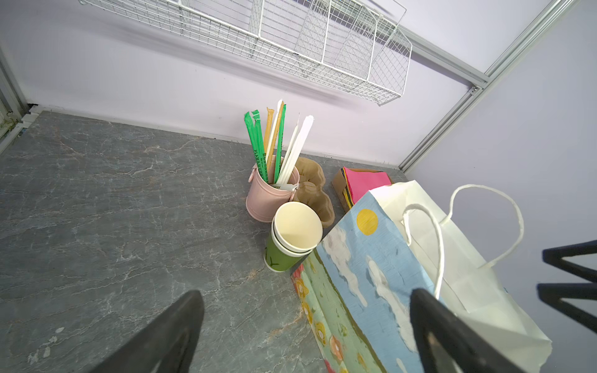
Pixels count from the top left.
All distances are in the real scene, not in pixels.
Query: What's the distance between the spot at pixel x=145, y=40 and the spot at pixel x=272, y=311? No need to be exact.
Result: Estimated: 56 cm.
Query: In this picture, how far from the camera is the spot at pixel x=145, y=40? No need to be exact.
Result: 43 cm from the camera.
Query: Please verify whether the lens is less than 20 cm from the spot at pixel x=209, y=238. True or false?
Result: false
